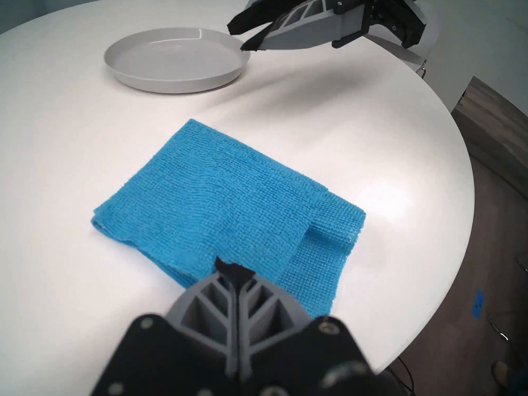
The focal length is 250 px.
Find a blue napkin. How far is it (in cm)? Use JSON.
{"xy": [208, 198], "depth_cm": 16.4}
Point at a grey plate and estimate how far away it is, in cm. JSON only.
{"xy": [173, 60], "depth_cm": 32.6}
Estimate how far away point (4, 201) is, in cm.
16.9
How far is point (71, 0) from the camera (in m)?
0.618
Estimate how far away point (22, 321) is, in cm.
12.1
